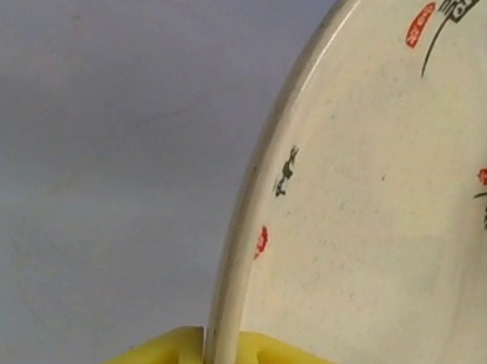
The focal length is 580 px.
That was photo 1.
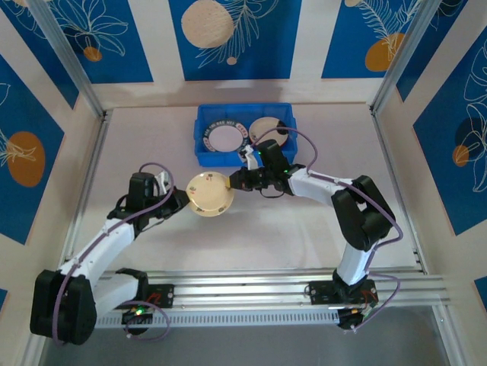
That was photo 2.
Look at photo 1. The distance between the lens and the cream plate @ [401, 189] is 5.7 in.
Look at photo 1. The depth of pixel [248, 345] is 3.4 in.
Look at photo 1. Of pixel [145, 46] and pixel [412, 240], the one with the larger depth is pixel [145, 46].
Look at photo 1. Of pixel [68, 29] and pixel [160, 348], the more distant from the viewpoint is pixel [68, 29].
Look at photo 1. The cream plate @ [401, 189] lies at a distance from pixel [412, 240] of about 0.7 in.
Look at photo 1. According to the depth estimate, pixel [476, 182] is 6.7 in from the camera.
